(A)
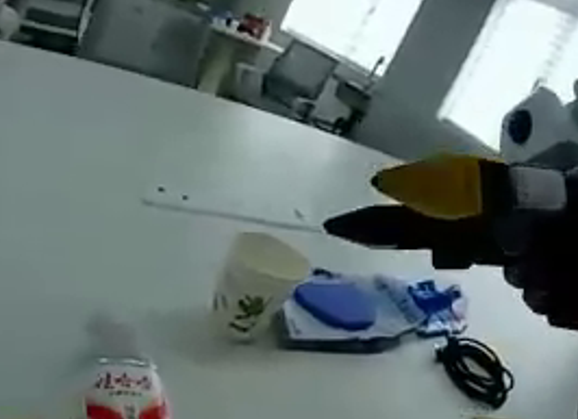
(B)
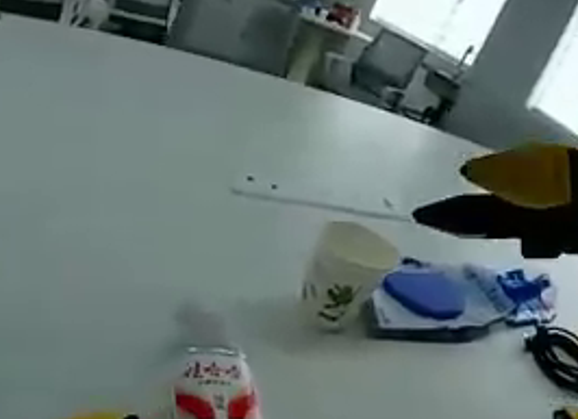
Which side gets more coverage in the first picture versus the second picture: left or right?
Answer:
right
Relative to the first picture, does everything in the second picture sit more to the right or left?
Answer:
right
